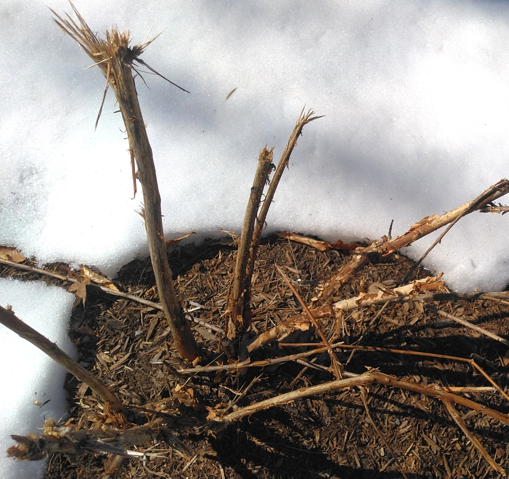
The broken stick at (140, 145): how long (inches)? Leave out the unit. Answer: 14.6
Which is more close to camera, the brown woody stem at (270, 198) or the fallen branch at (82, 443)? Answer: fallen branch
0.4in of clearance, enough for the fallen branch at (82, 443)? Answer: no
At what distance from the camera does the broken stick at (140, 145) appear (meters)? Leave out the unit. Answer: 0.511
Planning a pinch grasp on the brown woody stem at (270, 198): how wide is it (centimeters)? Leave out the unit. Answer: 0.9
